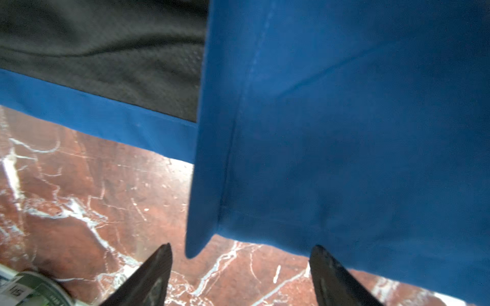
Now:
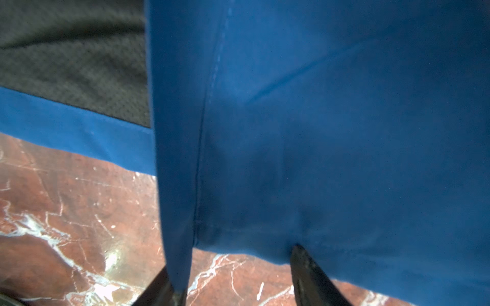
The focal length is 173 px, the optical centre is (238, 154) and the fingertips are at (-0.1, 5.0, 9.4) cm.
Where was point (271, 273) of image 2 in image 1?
[288, 255]
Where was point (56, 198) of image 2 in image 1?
[99, 183]
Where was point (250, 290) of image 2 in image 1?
[267, 272]
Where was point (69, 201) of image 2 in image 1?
[110, 186]
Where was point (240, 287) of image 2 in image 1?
[258, 269]
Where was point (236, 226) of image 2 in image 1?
[258, 213]
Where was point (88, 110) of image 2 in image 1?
[137, 106]
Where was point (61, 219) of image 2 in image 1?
[101, 203]
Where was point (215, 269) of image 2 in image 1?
[235, 252]
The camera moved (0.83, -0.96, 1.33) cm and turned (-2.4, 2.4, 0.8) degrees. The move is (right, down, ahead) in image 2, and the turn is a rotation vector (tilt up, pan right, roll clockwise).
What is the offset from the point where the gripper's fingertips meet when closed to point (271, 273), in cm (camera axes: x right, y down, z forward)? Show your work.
Match in image 1: (288, 255)
Lens distortion: small
Corrected for the turn = (288, 255) rotated by (2.4, -2.4, -0.8) degrees = (280, 244)
Parallax in y = 244 - 273 = -29 px
Pixels from centre = 244 - 154 = 90 px
Depth = (focal length * move down - pixels from centre * move ahead) / parallax = (173 * (-0.96) - 90 * 1.33) / (-29) = (-166.08 - 119.7) / (-29) = -285.78 / (-29) = 9.9 cm
Right of the camera ~ 1.9 cm
Down from the camera ~ 6.4 cm
From the fingertips = (right, down, depth) - fingertips = (1.9, 6.4, 9.9) - (-0.1, 5.0, 9.4) = (2.0, 1.4, 0.5) cm
Is that point where the fingertips would close? maybe
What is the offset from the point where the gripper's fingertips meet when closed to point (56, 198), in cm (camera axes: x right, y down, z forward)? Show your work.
Match in image 1: (99, 183)
Lens distortion: small
Corrected for the turn = (99, 183) rotated by (2.4, -2.4, -0.8) degrees = (88, 179)
Parallax in x = 88 - 56 = 32 px
Pixels from centre = 88 - 238 = -150 px
Depth = (focal length * move right - pixels from centre * move ahead) / parallax = (173 * 0.83 - (-150) * 1.33) / 32 = (143.59 - (-199.5)) / 32 = 343.09 / 32 = 10.7 cm
Right of the camera ~ -11.3 cm
Down from the camera ~ 2.6 cm
From the fingertips = (right, down, depth) - fingertips = (-11.3, 2.6, 10.7) - (-0.1, 5.0, 9.4) = (-11.2, -2.4, 1.3) cm
Is that point where the fingertips would close? no
